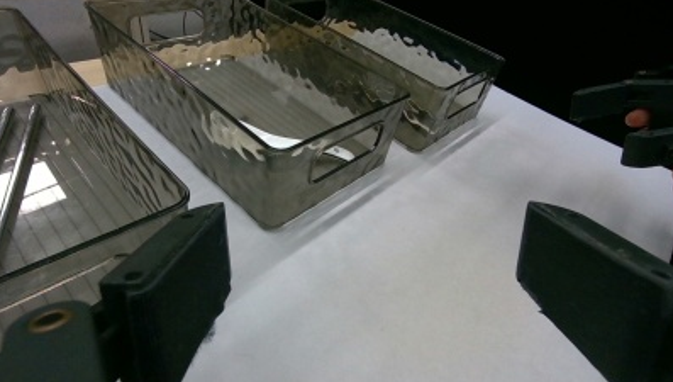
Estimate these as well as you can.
### For this image, determine the depth of the point at (294, 214). Answer in centimetres. No need to be exact. Format: JSON
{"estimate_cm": 28}

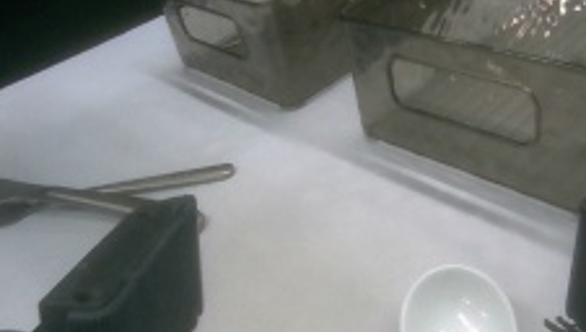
### For this image, determine the depth of the point at (455, 226). Answer in centimetres. No need to be exact. Format: JSON
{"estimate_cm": 26}

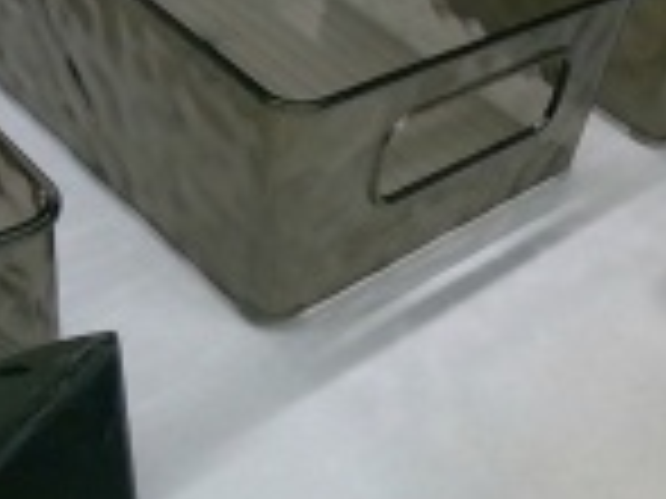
### For this image, determine the depth of the point at (24, 369). Answer in centimetres. No need to be exact. Format: JSON
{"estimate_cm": 9}

